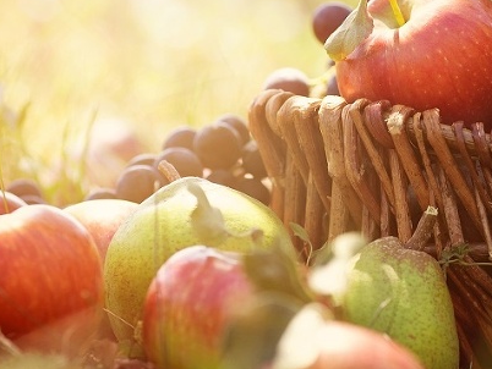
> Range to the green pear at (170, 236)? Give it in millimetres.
542
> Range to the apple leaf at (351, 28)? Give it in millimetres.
588
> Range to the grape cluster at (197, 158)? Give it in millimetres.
691
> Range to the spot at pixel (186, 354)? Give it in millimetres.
481
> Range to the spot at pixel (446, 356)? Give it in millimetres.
524
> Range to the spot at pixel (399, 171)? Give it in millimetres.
555
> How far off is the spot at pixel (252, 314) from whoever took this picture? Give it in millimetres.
429
